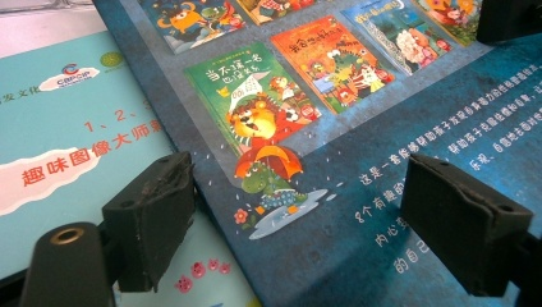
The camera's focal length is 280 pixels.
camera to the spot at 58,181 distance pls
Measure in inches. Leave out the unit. 4.0
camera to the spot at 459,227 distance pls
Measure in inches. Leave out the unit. 2.6
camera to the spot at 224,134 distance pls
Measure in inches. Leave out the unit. 4.4
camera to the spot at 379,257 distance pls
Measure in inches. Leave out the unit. 3.3
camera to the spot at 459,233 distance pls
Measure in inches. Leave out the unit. 2.6
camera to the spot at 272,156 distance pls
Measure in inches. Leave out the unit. 4.3
